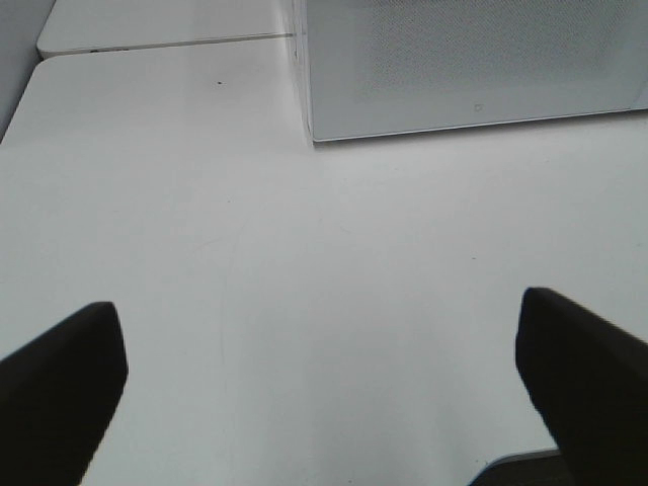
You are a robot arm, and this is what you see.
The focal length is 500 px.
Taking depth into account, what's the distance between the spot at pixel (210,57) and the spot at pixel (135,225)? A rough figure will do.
~0.30 m
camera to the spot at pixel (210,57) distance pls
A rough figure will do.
~0.68 m
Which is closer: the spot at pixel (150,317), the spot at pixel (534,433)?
The spot at pixel (534,433)
